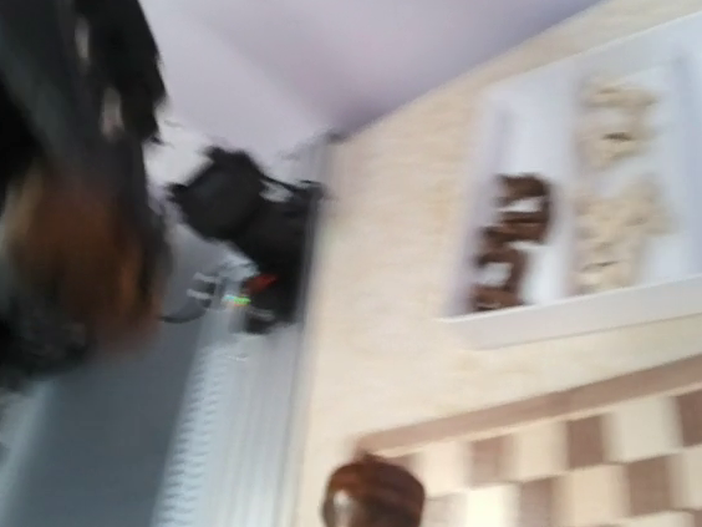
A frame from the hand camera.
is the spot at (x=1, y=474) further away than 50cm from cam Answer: yep
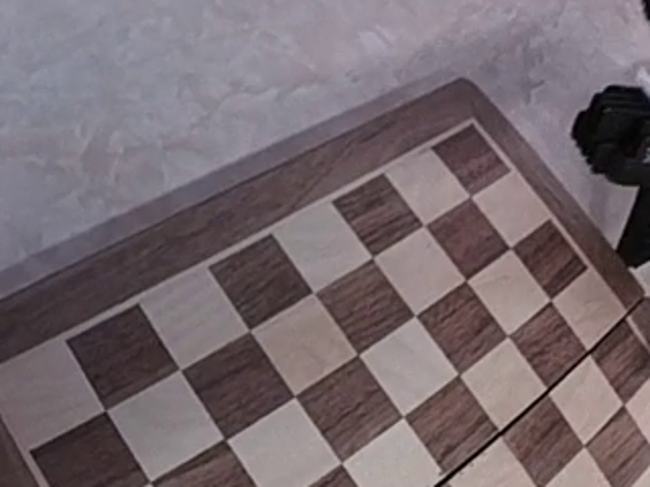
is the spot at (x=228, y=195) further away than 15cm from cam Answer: yep
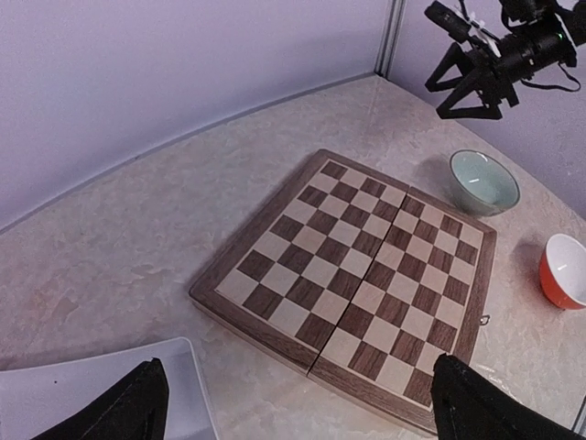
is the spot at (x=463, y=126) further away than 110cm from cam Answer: nope
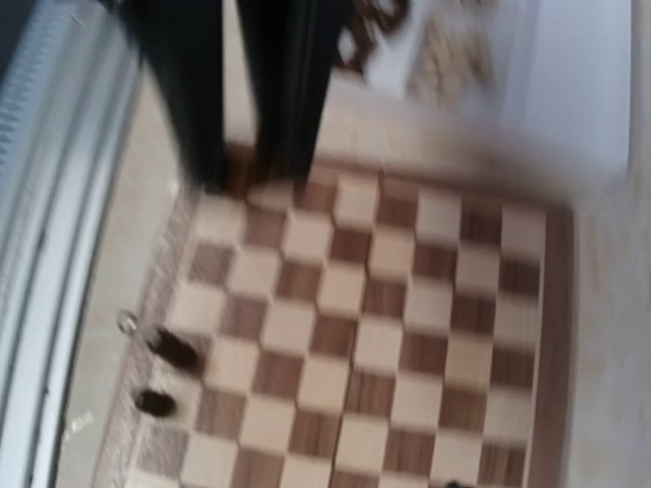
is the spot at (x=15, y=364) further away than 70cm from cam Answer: nope
